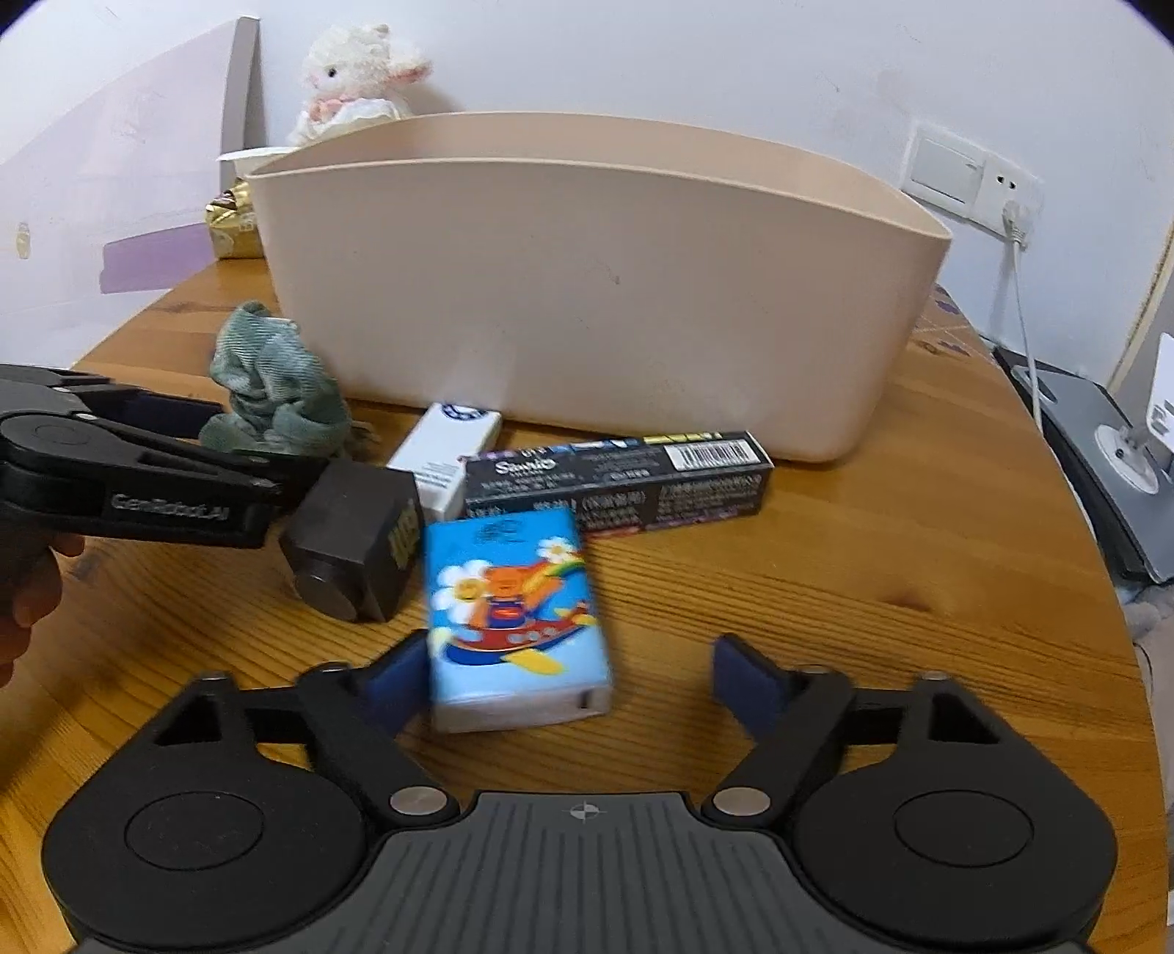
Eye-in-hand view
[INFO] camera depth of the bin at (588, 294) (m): 0.177
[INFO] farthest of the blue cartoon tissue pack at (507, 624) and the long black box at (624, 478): long black box
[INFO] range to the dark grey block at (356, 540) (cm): 15.2
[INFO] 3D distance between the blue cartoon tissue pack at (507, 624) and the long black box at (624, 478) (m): 0.069
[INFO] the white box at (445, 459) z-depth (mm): 203
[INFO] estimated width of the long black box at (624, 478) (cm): 3.4
